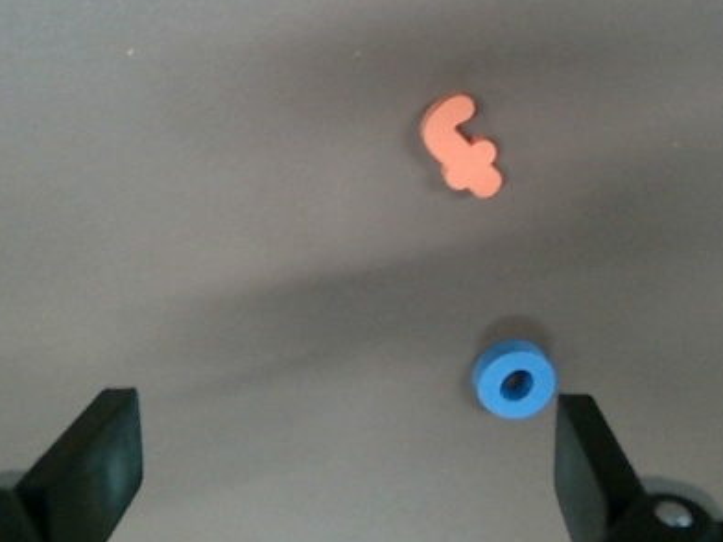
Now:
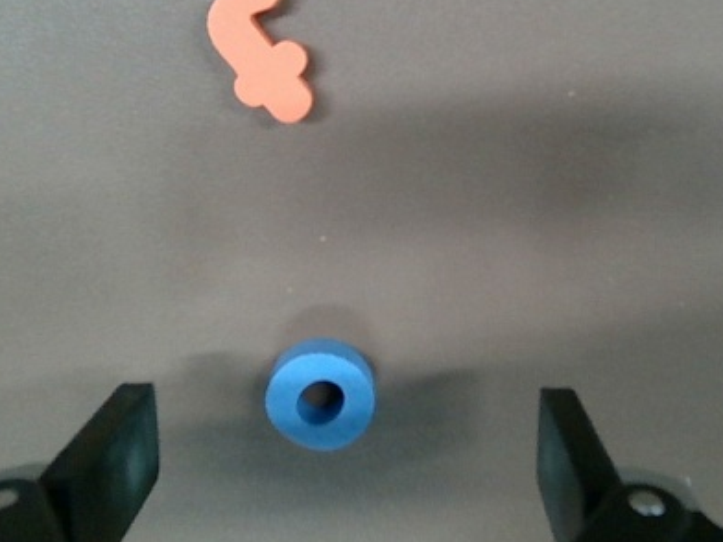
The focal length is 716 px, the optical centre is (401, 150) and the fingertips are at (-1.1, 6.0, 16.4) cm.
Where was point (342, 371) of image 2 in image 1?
[532, 362]
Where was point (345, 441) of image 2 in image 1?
[534, 410]
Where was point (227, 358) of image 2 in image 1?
[438, 352]
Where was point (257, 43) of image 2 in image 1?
[460, 144]
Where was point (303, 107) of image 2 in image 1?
[495, 186]
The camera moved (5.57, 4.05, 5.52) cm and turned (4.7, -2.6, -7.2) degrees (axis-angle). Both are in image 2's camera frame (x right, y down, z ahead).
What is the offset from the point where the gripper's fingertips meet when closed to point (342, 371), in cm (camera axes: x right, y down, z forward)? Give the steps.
Same point in image 1: (532, 362)
Lens distortion: small
Without the rotation = (532, 362) rotated by (-4.7, 2.6, 7.2) degrees = (538, 447)
Parallax in x = 538 - 342 = 196 px
Pixels from centre = 538 - 401 = 137 px
Depth = (focal length * move right - pixels from centre * move ahead) / parallax = (716 * 5.57 - 137 * 5.52) / 196 = (3988.12 - 756.24) / 196 = 3231.88 / 196 = 16.5 cm
Right of the camera = (x - centre x) * depth / focal length = (342 - 401) * 16.5 / 716 = -1.4 cm
Down from the camera = (y - centre y) * depth / focal length = (371 - 150) * 16.5 / 716 = 5.1 cm
From the fingertips = (right, down, depth) - fingertips = (-1.4, 5.1, 16.5) - (-1.1, 6.0, 16.4) = (-0.3, -0.9, 0.1) cm
Between the fingers? yes
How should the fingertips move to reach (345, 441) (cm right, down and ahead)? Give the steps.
Same point in image 1: (534, 410)
Lens distortion: small
Without the rotation = (534, 410) rotated by (-4.7, 2.6, 7.2) degrees = (534, 499)
Parallax in x = 534 - 345 = 189 px
Pixels from centre = 534 - 401 = 133 px
Depth = (focal length * move right - pixels from centre * move ahead) / parallax = (716 * 5.57 - 133 * 5.52) / 189 = (3988.12 - 734.16) / 189 = 3253.96 / 189 = 17.2 cm
Right of the camera = (x - centre x) * depth / focal length = (345 - 401) * 17.2 / 716 = -1.3 cm
Down from the camera = (y - centre y) * depth / focal length = (441 - 150) * 17.2 / 716 = 7.0 cm
From the fingertips = (right, down, depth) - fingertips = (-1.3, 7.0, 17.2) - (-1.1, 6.0, 16.4) = (-0.2, 1.0, 0.8) cm
Between the fingers? maybe
